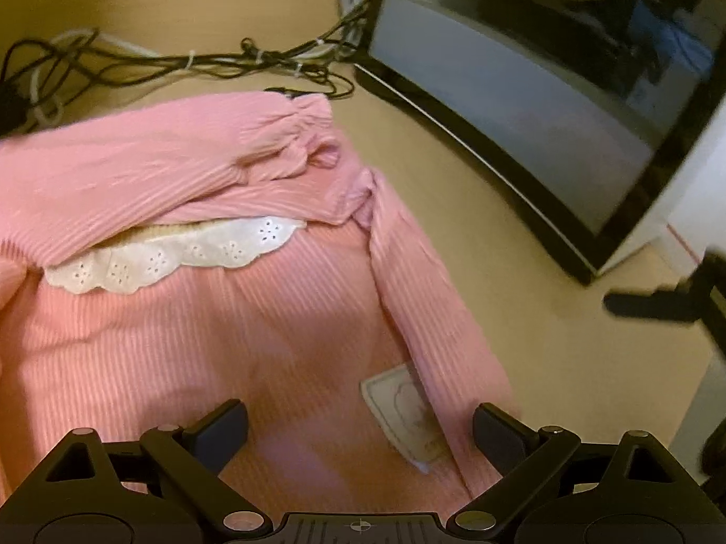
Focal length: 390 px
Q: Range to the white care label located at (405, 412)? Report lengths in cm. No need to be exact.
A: 17cm
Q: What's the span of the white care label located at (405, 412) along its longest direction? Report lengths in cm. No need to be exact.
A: 5cm
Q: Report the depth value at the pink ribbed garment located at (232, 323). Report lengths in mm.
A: 166mm
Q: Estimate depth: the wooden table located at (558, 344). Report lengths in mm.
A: 241mm
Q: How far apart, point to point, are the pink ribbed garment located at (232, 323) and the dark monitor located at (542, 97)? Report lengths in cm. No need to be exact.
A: 29cm
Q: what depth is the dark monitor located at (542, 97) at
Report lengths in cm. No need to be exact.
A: 26cm
